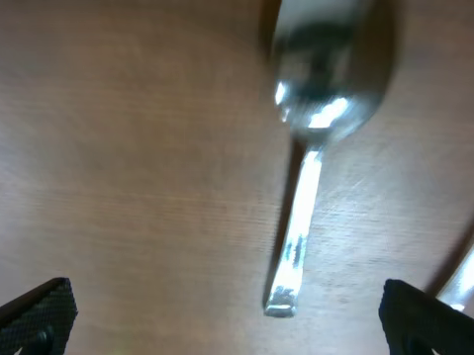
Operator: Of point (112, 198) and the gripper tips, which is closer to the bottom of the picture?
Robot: the gripper tips
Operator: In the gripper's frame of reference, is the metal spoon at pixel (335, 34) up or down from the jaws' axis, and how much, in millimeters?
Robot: 70 millimeters up
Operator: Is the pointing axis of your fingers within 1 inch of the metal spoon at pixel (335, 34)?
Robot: no
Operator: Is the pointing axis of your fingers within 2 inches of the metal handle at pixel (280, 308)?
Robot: no
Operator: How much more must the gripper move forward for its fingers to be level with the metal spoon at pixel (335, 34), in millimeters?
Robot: 45 millimeters
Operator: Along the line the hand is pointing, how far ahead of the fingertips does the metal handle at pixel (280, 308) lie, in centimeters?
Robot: 7.1 centimeters
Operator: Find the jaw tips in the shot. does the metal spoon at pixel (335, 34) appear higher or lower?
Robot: higher
